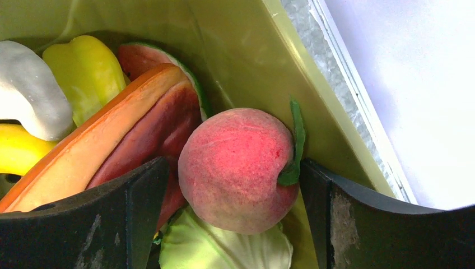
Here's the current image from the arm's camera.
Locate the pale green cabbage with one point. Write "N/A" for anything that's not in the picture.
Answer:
(224, 249)
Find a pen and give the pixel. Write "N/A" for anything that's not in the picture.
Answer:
N/A
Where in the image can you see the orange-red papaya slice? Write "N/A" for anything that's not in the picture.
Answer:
(112, 151)
